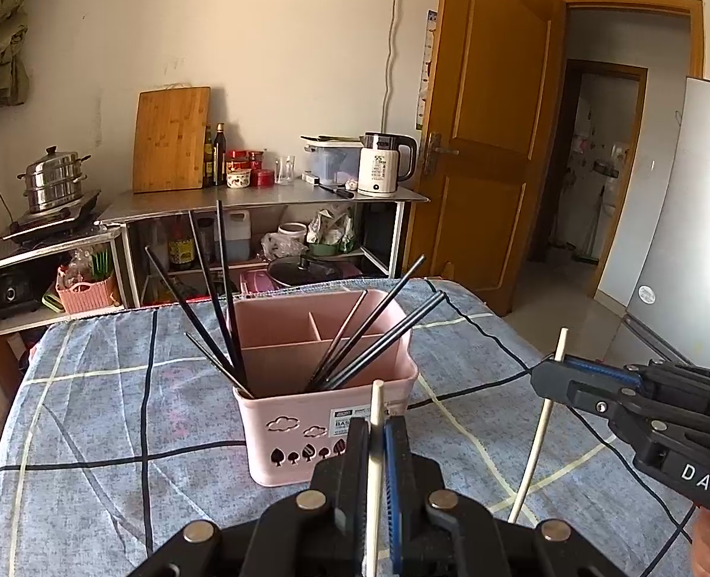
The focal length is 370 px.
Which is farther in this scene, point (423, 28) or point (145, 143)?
point (423, 28)

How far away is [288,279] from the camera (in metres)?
1.349

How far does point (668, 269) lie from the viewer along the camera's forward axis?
717mm

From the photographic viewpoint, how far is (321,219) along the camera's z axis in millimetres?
1561

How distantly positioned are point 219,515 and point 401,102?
5.899 ft

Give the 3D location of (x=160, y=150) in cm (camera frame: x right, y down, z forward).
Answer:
(-78.6, -57.8, 125.4)

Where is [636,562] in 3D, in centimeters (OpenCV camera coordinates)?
(26.8, 25.0, 19.0)

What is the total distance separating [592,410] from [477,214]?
1.643 metres

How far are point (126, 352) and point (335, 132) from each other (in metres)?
1.409

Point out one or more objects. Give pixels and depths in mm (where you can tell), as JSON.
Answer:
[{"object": "pale chopstick", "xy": [373, 542]}, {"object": "metal shelf", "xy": [261, 198], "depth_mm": 1219}, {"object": "open wooden door", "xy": [487, 133], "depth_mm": 1458}, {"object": "table", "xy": [83, 435], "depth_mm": 291}, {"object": "pink utensil caddy", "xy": [285, 448], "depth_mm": 276}]

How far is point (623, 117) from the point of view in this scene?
92.17 inches

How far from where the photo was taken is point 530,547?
57 millimetres

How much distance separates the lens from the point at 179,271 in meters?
1.397

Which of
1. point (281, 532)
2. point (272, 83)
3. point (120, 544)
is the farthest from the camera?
point (272, 83)

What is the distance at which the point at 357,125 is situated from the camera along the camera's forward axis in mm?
1591

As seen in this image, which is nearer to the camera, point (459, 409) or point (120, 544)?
point (120, 544)

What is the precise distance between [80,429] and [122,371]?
4.21 inches

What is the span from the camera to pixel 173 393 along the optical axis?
1.213 ft
